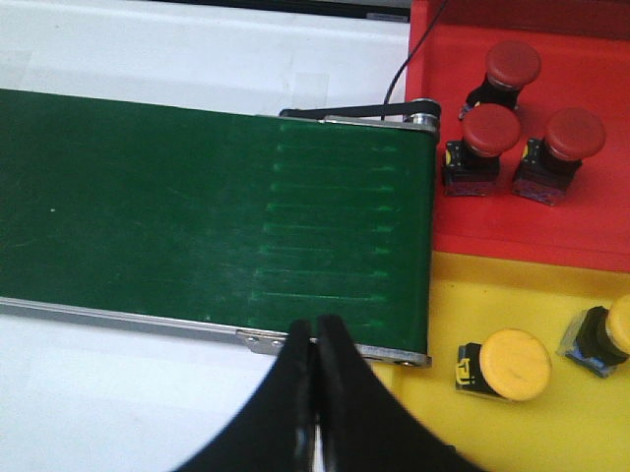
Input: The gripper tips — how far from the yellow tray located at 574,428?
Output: 28.1 centimetres.
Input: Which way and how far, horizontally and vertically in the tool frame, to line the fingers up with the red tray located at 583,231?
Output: 20.1 centimetres to the right / 6.4 centimetres down.
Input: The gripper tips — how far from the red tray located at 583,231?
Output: 32.7 centimetres.
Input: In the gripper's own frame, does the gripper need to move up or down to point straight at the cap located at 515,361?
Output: Down.
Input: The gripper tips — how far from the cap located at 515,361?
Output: 18.7 centimetres.
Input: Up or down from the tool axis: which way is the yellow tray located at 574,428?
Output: Down.
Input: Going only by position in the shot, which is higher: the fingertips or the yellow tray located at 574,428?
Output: The fingertips.
